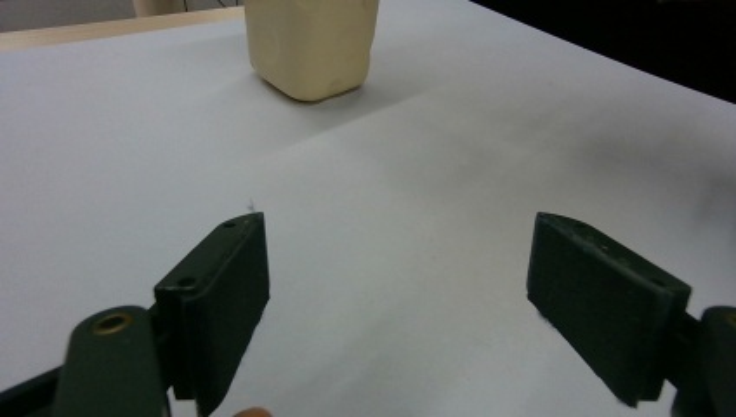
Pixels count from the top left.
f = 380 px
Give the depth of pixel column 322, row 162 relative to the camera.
25.5 centimeters
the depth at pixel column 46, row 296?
16.1 centimeters
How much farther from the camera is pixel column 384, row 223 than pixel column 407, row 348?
5.5 centimeters
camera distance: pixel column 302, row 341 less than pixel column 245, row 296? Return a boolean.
False
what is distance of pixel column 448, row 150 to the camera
28.7 centimeters
